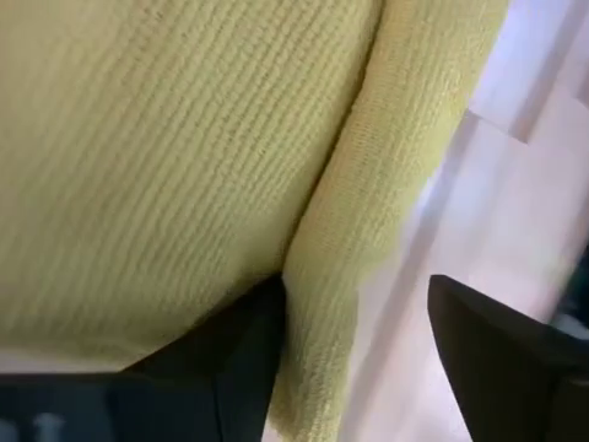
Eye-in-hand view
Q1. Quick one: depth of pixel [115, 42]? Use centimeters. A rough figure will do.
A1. 7 cm

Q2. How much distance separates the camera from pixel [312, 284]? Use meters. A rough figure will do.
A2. 0.09 m

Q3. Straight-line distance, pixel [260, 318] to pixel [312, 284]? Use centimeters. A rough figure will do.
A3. 2 cm

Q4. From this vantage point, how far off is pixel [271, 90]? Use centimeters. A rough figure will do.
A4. 8 cm

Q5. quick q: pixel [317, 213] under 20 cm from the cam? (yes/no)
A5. Yes

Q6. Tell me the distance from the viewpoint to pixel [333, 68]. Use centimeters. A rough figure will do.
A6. 8 cm

